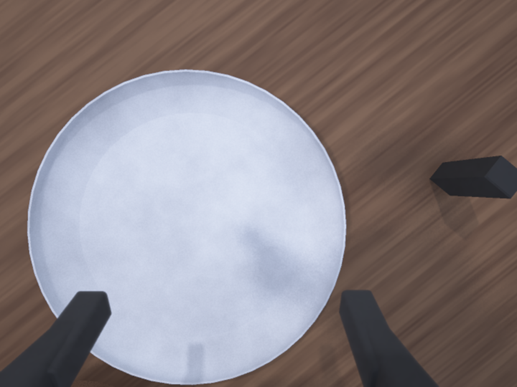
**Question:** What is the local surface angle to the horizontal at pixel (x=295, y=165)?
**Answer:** Approx. 19 deg

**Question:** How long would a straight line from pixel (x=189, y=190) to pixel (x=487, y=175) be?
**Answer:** Approx. 181mm

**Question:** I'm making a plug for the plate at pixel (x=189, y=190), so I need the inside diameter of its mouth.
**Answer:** Approx. 202mm

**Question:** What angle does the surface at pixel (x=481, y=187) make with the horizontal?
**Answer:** Approx. 90 deg

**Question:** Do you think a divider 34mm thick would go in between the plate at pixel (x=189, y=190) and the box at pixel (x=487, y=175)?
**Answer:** Yes

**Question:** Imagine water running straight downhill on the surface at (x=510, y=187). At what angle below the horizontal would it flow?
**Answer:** Approx. 0 deg

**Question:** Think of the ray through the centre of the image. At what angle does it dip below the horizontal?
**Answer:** Approx. 88 deg

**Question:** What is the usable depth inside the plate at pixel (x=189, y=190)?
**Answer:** Approx. 17mm

